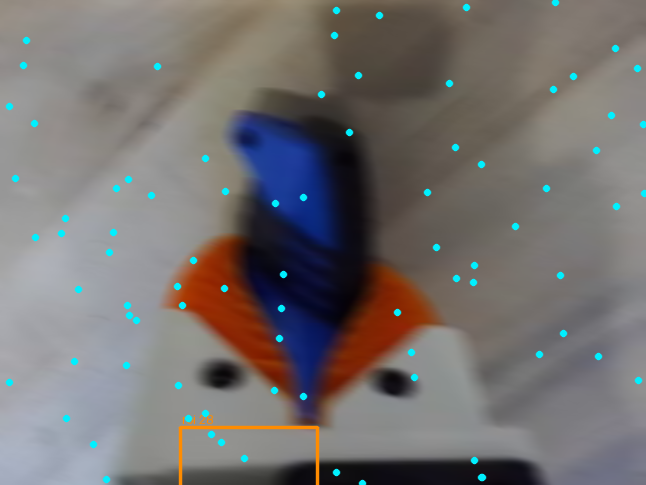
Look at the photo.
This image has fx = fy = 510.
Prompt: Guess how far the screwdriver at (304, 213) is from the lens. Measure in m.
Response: About 0.162m.

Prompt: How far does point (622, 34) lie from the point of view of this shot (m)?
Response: Maybe 0.177m.

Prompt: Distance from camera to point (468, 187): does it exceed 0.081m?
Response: Yes.

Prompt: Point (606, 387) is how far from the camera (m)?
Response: Approximately 0.237m.

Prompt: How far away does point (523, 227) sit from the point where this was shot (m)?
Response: Its depth is about 0.208m.

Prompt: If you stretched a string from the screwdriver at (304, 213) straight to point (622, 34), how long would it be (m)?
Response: Approximately 0.123m.

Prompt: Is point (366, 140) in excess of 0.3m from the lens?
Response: No.

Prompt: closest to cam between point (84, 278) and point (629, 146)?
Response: Point (629, 146) sits closer.

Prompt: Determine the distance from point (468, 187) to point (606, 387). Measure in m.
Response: The distance is about 0.116m.

